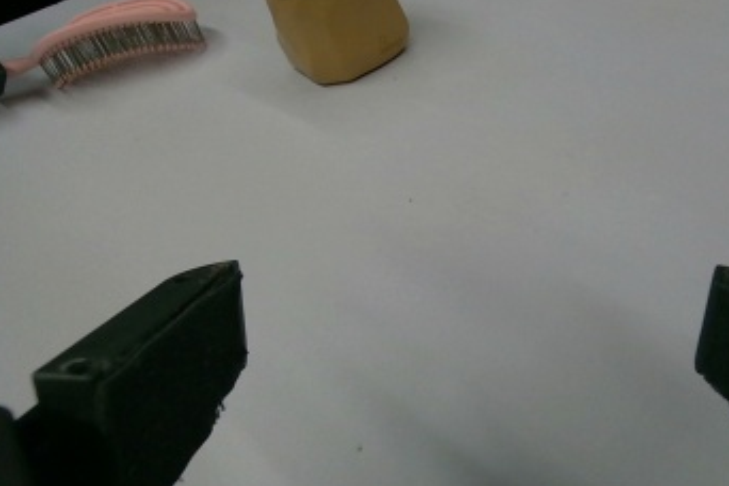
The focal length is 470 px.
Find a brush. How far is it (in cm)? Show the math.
Location: (122, 35)
Edge pixels: (4, 67), (195, 15)
Size in pixels = √((195 − 4)² + (67 − 15)²) = 198 px
True size ≈ 14.3 cm
Distance from the camera = focal length × true size ÷ size in pixels = 470 × 14.3 ÷ 198 = 33.9 cm
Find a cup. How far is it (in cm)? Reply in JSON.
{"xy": [339, 22], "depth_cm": 26.8}
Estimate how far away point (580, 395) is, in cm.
14.6
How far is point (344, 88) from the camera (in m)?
0.293
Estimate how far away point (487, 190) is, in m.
0.213
